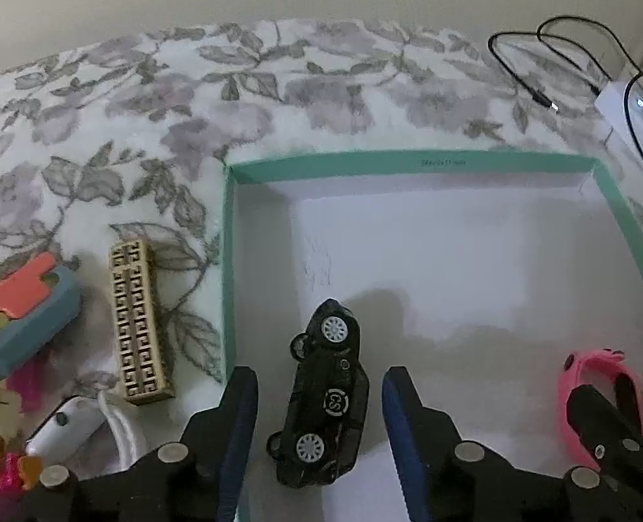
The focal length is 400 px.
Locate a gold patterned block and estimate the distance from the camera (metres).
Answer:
[140, 324], 0.166 metres

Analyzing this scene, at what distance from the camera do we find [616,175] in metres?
0.25

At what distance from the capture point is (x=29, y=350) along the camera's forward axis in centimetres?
14.4

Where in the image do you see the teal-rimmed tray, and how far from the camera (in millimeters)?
(410, 162), 208 millimeters

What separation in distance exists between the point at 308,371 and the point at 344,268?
0.07 m

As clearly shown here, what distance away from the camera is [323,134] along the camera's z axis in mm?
247

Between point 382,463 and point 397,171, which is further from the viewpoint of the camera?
point 397,171

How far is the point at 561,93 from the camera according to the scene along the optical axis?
0.992 ft

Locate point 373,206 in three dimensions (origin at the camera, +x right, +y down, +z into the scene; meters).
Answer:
(0.028, -0.030, 0.216)

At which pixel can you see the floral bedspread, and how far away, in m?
[123, 116], 0.257 m

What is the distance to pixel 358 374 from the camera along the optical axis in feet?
0.48

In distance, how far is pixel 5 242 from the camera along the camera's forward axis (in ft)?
0.66

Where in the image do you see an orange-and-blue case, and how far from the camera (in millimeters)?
(19,314), 146 millimeters

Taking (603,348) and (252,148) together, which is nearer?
(603,348)

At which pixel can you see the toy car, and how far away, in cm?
(323,395), 13.6 cm

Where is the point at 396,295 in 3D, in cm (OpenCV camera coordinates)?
(3.6, 1.7, 19.1)

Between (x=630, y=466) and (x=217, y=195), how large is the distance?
0.23 meters

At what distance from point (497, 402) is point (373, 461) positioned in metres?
0.06

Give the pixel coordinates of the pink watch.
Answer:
[567,404]

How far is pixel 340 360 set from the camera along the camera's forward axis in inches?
5.64

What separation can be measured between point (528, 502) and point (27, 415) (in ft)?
0.70

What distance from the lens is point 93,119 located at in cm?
25.6

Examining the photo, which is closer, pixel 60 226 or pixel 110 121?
pixel 60 226
